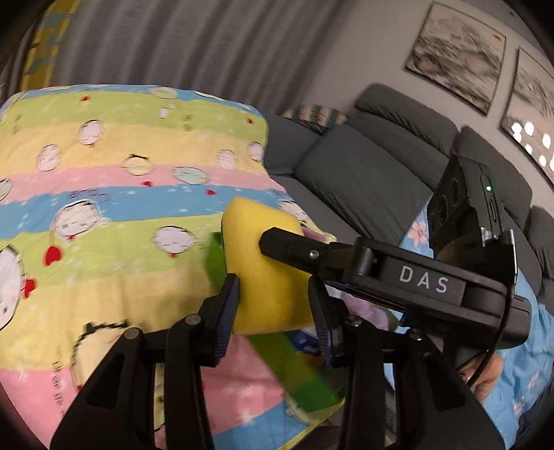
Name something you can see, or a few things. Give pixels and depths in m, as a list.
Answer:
- striped quilt (104, 194): 0.338 m

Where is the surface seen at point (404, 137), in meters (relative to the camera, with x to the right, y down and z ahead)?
(0.608, -0.425, 0.816)

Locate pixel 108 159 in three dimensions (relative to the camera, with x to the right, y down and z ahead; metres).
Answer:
(-0.454, -0.181, 0.413)

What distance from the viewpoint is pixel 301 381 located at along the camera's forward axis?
0.188m

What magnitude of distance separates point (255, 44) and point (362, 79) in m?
0.716

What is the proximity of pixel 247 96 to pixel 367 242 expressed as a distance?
4.371 ft

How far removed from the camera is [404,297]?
0.181 feet

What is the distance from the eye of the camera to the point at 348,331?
72 mm

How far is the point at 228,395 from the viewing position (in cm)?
18.1

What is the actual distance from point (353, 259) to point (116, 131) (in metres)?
0.637

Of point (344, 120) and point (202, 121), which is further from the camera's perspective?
point (344, 120)

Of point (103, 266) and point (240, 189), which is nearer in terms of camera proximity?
point (103, 266)

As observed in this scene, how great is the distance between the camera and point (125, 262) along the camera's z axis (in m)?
0.263

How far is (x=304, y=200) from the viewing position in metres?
0.794

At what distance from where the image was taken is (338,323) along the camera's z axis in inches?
2.99

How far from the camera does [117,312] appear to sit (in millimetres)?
201

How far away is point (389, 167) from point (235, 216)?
0.856m

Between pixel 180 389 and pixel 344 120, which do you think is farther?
pixel 344 120
